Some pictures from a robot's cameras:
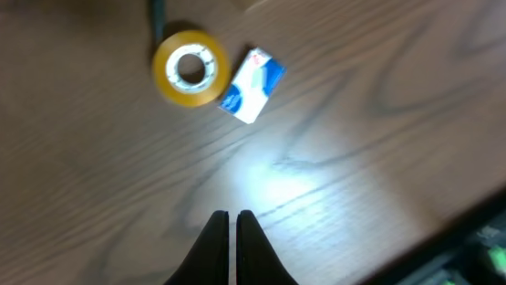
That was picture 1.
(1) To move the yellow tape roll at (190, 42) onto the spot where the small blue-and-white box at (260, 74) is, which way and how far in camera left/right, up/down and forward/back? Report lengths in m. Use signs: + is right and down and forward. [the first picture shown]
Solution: [+0.051, +0.021, +0.014]
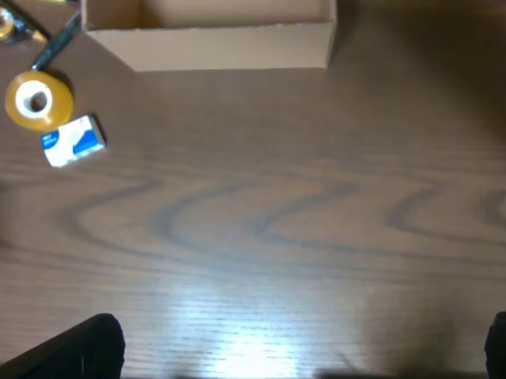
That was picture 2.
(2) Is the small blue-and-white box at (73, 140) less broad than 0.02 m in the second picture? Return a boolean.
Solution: false
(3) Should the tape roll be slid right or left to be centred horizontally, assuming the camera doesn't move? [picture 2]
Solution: right
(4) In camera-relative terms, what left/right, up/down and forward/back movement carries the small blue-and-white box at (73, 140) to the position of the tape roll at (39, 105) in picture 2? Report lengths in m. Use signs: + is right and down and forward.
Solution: [-0.041, -0.037, +0.011]
